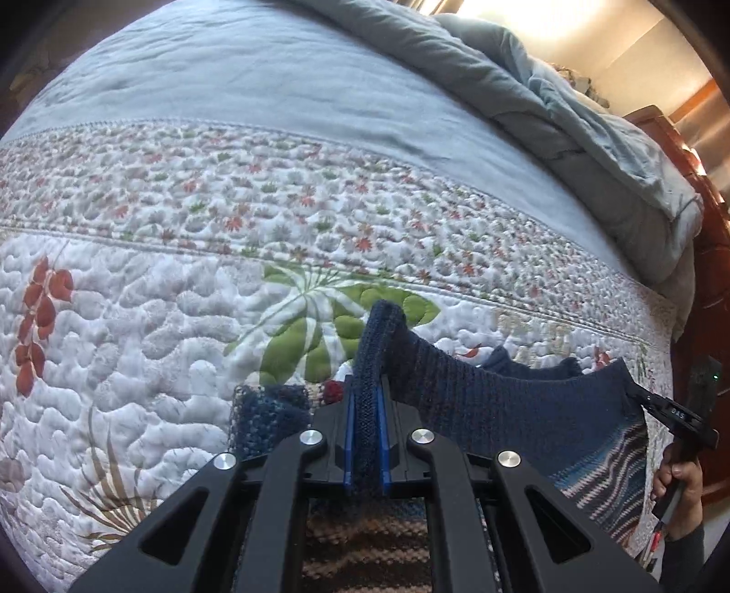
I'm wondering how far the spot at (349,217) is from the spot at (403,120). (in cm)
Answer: 21.3 cm.
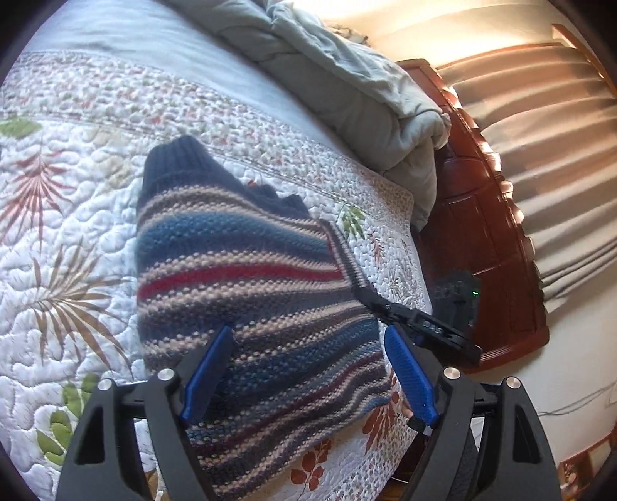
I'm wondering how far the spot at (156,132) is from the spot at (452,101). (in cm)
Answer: 139.7 cm.
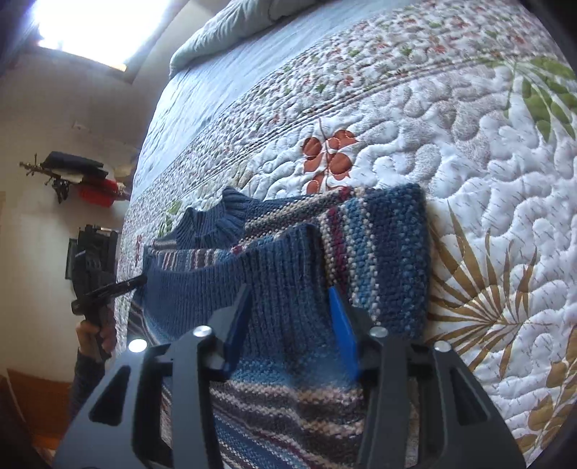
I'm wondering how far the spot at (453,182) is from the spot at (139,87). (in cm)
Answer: 219.1 cm.
